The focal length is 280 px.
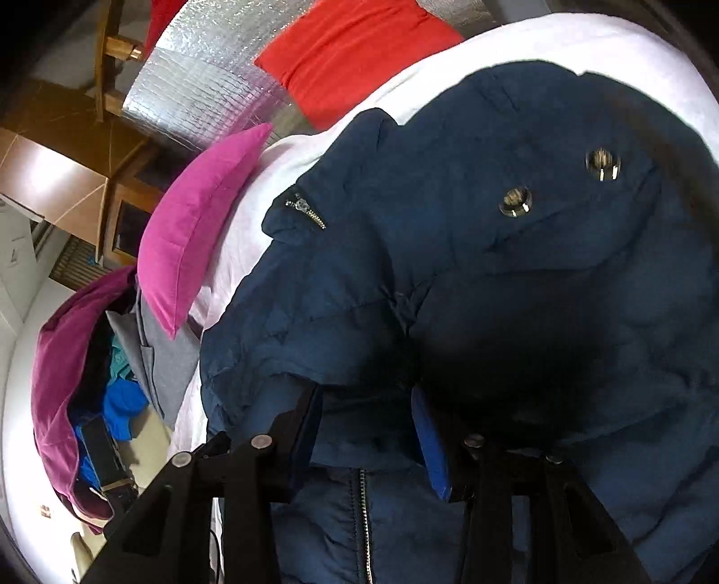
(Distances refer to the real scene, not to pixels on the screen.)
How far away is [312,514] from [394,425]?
10.0cm

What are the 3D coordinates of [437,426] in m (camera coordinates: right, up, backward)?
(0.024, -0.037, -0.085)

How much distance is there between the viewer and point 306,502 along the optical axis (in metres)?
0.158

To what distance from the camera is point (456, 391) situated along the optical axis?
0.120 m

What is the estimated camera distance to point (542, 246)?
0.347 feet

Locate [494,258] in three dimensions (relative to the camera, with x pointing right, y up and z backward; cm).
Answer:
(6.4, 2.9, -12.3)

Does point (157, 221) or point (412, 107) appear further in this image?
point (157, 221)

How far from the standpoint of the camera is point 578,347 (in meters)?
0.085

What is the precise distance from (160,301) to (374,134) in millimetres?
432

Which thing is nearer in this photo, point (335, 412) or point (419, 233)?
point (335, 412)

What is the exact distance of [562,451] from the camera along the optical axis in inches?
3.28

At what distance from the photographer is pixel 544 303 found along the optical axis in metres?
0.100

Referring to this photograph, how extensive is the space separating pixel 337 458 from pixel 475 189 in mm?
166

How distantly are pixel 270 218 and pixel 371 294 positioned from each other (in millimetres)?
160

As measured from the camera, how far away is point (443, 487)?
0.065 meters

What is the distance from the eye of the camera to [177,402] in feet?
1.731

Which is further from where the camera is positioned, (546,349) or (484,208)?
(484,208)

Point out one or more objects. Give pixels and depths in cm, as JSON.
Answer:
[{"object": "jacket", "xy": [494, 269], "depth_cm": 12.3}]
